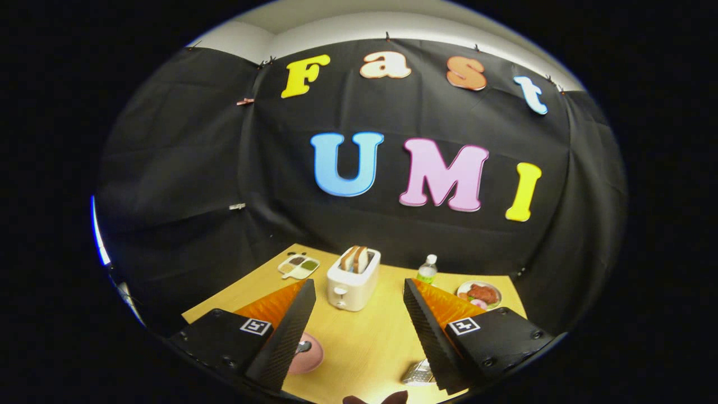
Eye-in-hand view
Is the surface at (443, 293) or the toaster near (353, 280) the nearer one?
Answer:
The nearer to the camera, of the surface at (443, 293) and the toaster near (353, 280), is the surface at (443, 293).
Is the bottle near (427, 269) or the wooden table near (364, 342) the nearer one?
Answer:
The nearer to the camera, of the bottle near (427, 269) and the wooden table near (364, 342), is the wooden table.
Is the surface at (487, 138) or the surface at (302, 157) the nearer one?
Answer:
The nearer to the camera, of the surface at (487, 138) and the surface at (302, 157), is the surface at (487, 138).
